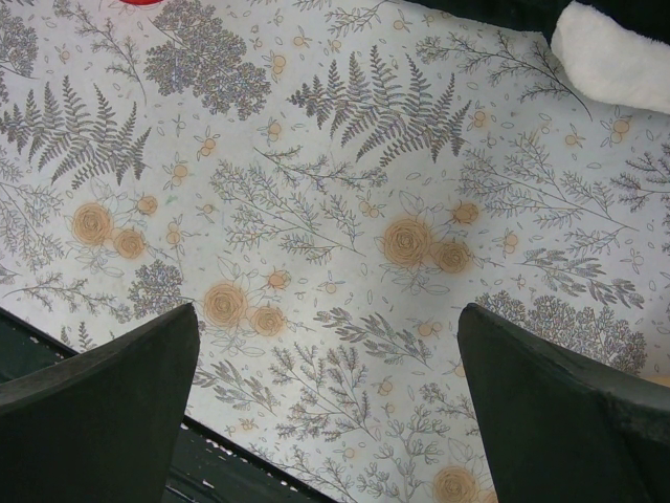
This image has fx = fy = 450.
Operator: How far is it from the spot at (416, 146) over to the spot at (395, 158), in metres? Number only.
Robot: 0.021
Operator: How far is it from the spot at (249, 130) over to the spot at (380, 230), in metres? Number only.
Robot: 0.147
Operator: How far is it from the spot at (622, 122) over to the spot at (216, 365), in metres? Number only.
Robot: 0.412
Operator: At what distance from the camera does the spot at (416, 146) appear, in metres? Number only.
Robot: 0.396
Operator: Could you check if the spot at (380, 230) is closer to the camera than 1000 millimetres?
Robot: yes
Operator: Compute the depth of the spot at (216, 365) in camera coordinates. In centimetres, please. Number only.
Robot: 41.2
